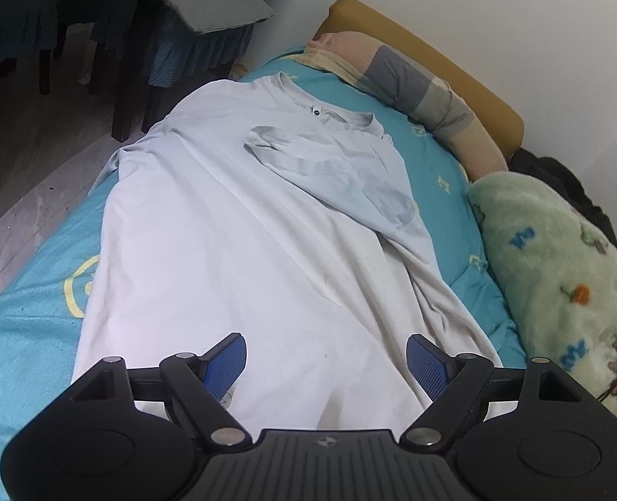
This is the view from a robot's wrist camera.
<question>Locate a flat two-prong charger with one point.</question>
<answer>I don't see any flat two-prong charger in this image.</answer>
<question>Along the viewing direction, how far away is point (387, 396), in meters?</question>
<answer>0.256 m</answer>
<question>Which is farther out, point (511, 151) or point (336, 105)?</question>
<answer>Point (511, 151)</answer>
